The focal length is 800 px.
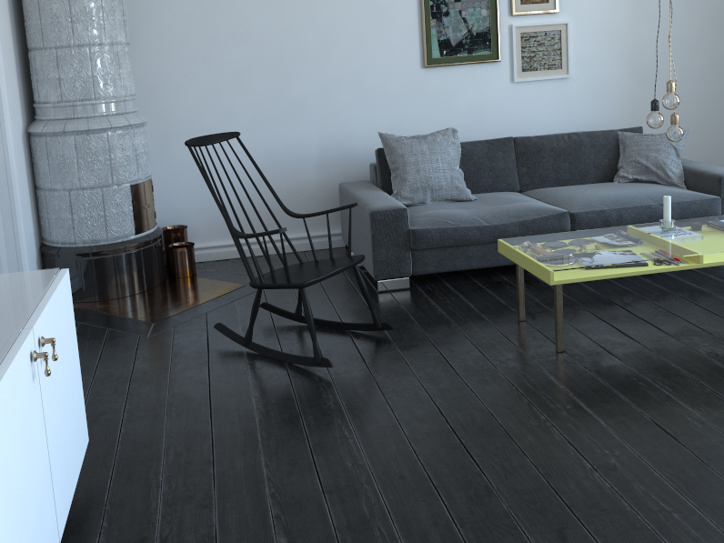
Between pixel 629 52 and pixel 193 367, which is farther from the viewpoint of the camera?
pixel 629 52

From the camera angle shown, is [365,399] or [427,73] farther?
[427,73]

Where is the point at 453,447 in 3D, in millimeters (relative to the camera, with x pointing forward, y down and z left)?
(2896, 603, -313)

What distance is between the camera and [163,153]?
17.3 ft

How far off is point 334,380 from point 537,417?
2.85ft

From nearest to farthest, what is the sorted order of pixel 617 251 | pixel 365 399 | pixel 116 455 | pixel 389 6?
pixel 116 455, pixel 365 399, pixel 389 6, pixel 617 251

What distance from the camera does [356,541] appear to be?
2403 millimetres

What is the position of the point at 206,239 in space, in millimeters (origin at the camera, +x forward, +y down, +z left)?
(5495, -218, 1069)

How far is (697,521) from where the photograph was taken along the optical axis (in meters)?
2.43

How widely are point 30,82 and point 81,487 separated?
10.00ft

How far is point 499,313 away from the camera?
4.19 metres

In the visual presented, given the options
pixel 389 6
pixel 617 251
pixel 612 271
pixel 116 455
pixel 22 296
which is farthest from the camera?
pixel 617 251

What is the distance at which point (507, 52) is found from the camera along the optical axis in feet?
18.3

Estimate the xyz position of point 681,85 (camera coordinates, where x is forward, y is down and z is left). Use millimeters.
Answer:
(5915, -1377, -2361)

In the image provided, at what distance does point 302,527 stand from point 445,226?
243 cm

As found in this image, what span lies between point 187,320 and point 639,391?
2299 mm

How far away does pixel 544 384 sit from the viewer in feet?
11.0

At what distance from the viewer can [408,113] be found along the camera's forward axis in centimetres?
555

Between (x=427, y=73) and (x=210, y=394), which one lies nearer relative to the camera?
(x=210, y=394)

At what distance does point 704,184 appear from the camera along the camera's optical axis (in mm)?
5031

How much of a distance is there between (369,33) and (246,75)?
2.93 feet

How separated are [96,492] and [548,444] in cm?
153

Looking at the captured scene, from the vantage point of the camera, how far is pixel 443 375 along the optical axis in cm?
348
